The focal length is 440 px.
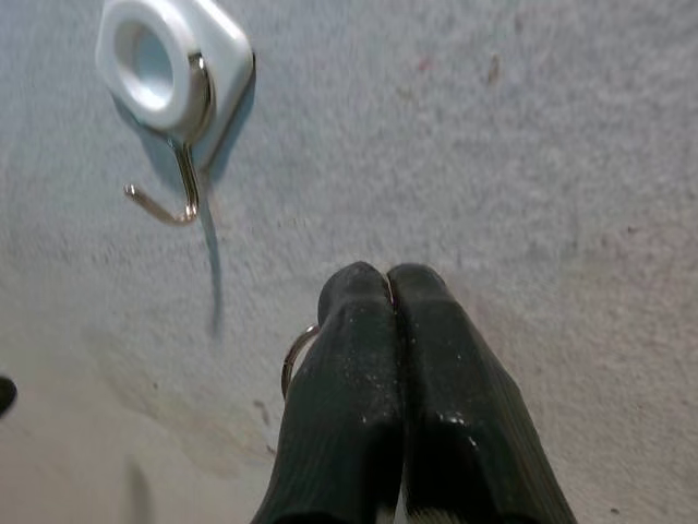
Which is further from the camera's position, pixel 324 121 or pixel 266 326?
pixel 266 326

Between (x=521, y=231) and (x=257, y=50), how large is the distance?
7.3 cm

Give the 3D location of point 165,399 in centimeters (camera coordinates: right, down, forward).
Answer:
(-8.7, 6.7, 21.0)

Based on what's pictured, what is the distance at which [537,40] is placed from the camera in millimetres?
77

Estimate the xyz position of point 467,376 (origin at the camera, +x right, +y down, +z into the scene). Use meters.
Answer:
(0.017, 0.017, 0.064)

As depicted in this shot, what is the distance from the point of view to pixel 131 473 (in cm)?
29.0

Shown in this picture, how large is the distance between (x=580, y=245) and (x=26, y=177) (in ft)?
0.658

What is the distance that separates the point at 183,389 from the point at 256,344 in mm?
65

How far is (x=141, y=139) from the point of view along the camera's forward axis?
136mm

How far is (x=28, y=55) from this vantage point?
5.69 inches

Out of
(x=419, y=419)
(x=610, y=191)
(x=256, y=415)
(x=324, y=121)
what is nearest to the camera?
(x=419, y=419)

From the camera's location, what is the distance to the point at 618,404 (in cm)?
10.1

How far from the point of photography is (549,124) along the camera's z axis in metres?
0.082

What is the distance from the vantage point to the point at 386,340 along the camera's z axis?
72mm

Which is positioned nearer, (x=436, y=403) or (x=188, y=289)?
(x=436, y=403)

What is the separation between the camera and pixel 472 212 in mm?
95

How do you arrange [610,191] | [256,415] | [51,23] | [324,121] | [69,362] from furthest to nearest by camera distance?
[69,362] → [256,415] → [51,23] → [324,121] → [610,191]

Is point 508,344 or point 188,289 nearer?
point 508,344

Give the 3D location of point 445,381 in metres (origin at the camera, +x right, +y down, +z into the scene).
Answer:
(0.014, 0.017, 0.062)

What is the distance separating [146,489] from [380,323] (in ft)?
0.950

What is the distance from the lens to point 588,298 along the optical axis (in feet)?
0.303

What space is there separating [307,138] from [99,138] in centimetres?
8.1

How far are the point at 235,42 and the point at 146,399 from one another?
18.6 centimetres
